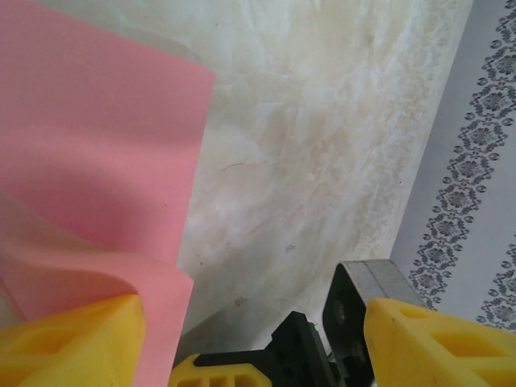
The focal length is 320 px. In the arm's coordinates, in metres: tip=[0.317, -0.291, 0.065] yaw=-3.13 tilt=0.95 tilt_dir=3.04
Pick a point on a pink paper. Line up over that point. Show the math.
Pink paper: pixel (102, 112)
Where the gripper would land: (181, 267)
Error right in the image ~ -0.006 m
Error up in the image ~ 0.053 m
Image right, in the arm's axes = (cos(yaw), sin(yaw)) = (cos(-3.13), sin(-3.13)) = (-1.000, -0.012)
Image up, in the arm's axes = (-sin(yaw), cos(yaw)) = (0.012, -1.000)
Move = error right * image right + error up * image up = -0.006 * (-1.000, -0.012) + 0.053 * (0.012, -1.000) = (0.007, -0.053) m
New position = tip + move = (0.317, -0.291) + (0.007, -0.053) = (0.324, -0.344) m
Distance to move = sqrt(0.007**2 + (-0.053)**2) = 0.053 m
Already lined up (within 0.02 m)? 0.053 >= 0.02, so no
